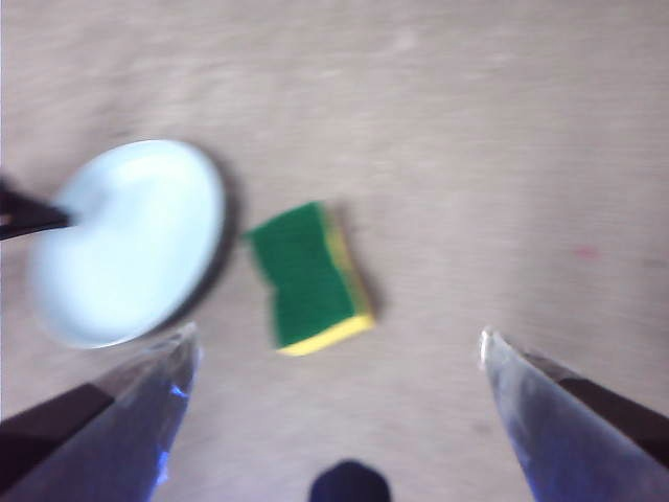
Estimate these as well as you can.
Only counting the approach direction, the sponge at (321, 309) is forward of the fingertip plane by 17.1 cm.
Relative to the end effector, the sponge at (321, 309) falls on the left.
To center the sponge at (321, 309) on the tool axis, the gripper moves 1.4 cm left and 8.2 cm down.
